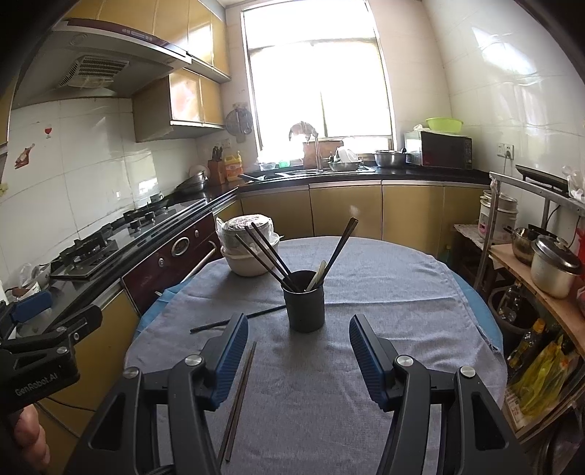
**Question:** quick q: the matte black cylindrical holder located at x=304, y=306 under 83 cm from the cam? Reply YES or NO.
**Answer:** YES.

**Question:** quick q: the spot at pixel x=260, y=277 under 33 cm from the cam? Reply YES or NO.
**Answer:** NO.

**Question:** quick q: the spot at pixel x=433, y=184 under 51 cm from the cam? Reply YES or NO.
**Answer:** NO.

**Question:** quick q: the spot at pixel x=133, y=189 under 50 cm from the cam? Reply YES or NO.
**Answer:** NO.

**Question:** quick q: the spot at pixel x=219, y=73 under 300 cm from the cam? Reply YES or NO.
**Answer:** YES.

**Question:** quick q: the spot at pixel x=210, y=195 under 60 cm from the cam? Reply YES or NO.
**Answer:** NO.

